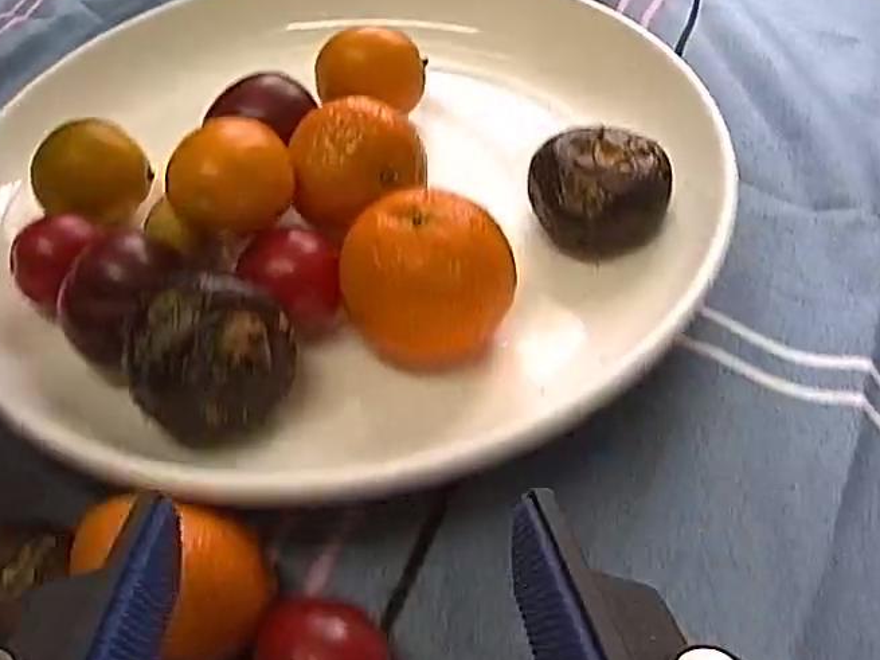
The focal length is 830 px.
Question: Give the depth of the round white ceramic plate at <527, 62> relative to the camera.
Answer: 304 mm

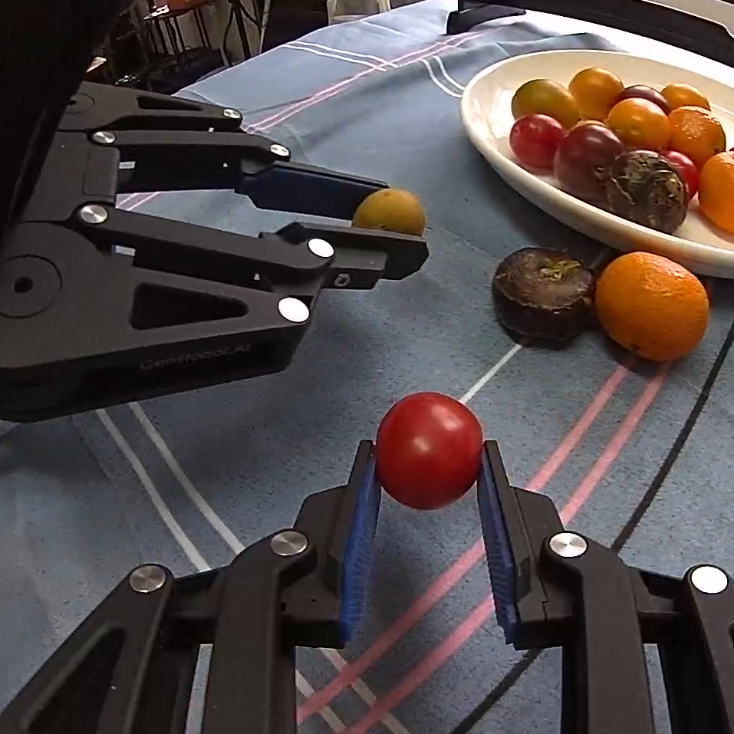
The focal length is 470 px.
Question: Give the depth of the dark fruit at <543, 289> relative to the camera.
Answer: 170 mm

